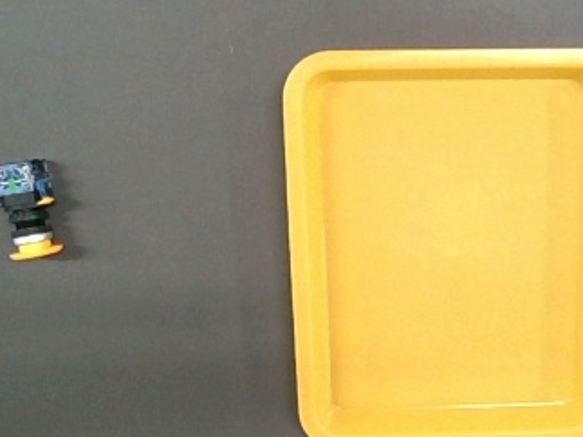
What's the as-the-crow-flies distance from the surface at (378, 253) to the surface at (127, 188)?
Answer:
0.216 m
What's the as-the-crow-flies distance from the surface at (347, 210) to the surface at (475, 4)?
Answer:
0.196 m
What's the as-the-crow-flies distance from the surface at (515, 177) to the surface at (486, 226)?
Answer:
0.047 m
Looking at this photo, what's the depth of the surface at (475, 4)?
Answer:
0.540 m
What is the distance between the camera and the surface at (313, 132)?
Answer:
0.562 m
